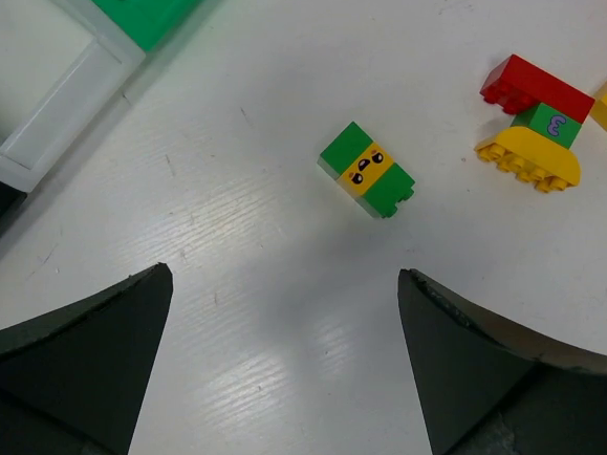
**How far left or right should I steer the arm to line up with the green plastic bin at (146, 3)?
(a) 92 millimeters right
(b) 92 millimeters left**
b

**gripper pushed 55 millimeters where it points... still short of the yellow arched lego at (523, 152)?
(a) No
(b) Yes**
b

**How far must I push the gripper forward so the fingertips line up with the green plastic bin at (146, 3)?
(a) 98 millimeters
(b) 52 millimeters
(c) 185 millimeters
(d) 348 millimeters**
c

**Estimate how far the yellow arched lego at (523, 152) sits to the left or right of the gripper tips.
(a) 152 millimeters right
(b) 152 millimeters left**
a

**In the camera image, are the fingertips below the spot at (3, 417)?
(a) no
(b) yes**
a

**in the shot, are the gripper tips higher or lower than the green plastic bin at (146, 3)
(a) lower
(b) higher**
a

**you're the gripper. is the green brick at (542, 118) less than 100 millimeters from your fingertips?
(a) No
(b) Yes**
a

